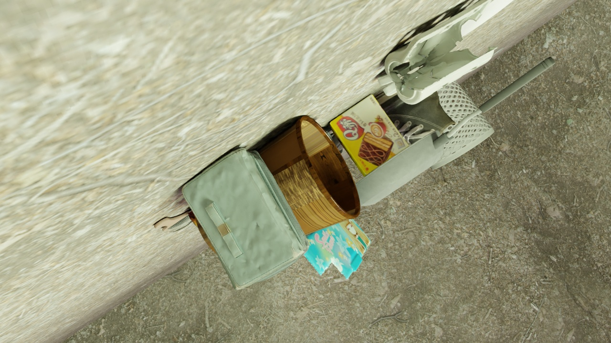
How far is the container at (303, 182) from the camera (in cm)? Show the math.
Edge pixels: (296, 120), (351, 219)
Real size ≈ 13.8 cm
Apparent size = √((351 − 296)² + (219 − 120)²) = 113 px
Focal length ≈ 440 px
Distance = focal length × real size / apparent size = 440 × 13.8 / 113 = 53.7 cm
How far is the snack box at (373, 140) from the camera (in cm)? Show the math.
Edge pixels: (350, 107), (387, 160)
Real size ≈ 10.5 cm
Apparent size = √((387 − 350)² + (160 − 107)²) = 65 px
Distance = focal length × real size / apparent size = 440 × 10.5 / 65 = 71.1 cm
